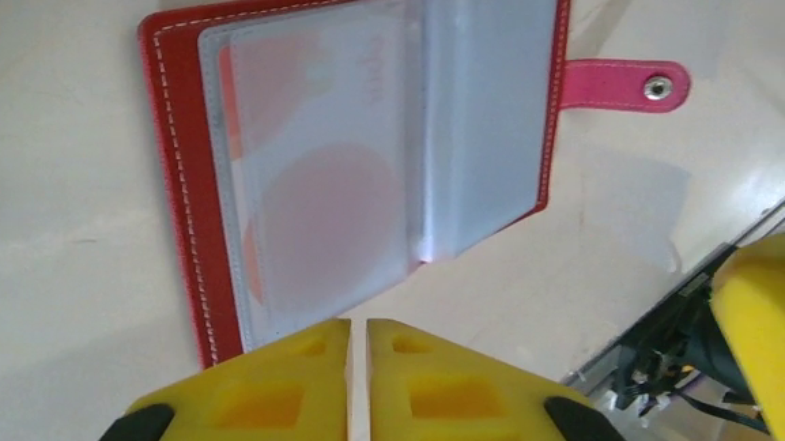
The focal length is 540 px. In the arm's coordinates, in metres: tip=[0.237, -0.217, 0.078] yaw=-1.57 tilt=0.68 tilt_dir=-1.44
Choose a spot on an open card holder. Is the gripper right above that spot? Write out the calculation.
Open card holder: pixel (357, 154)
Where the gripper would land: (222, 227)
Error right in the image ≈ 0.042 m
Error up in the image ≈ 0.009 m
Image right, in the arm's axes = (cos(yaw), sin(yaw)) = (cos(-1.57), sin(-1.57)) = (0.001, -1.000)
Image up, in the arm's axes = (-sin(yaw), cos(yaw)) = (1.000, 0.001)
Move = error right × image right + error up × image up = 0.042 × (0.001, -1.000) + 0.009 × (1.000, 0.001) = (0.009, -0.042) m
New position = tip + move = (0.237, -0.217) + (0.009, -0.042) = (0.246, -0.259) m
Length of the move = √(0.009² + (-0.042)²) = 0.043 m
Lined up (within 0.02 m)? 0.043 ≥ 0.02, so no
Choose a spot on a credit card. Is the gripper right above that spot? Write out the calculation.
Credit card: pixel (316, 188)
Where the gripper would land: (222, 227)
Error right in the image ≈ 0.027 m
Error up in the image ≈ 0.003 m
Image right, in the arm's axes = (cos(yaw), sin(yaw)) = (cos(-1.57), sin(-1.57)) = (0.001, -1.000)
Image up, in the arm's axes = (-sin(yaw), cos(yaw)) = (1.000, 0.001)
Move = error right × image right + error up × image up = 0.027 × (0.001, -1.000) + 0.003 × (1.000, 0.001) = (0.003, -0.027) m
New position = tip + move = (0.237, -0.217) + (0.003, -0.027) = (0.240, -0.244) m
Length of the move = √(0.003² + (-0.027)²) = 0.027 m
Lined up (within 0.02 m)? 0.027 ≥ 0.02, so no
